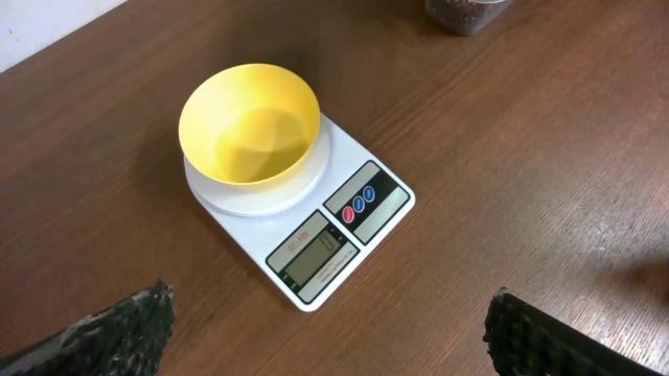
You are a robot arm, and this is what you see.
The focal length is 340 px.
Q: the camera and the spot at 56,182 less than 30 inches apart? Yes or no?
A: Yes.
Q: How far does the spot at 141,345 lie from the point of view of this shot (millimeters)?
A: 81 millimeters.
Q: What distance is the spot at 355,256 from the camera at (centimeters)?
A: 30.8 centimeters.
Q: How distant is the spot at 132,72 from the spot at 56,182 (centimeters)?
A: 15.6 centimeters.
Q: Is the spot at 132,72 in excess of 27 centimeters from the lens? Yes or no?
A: Yes.
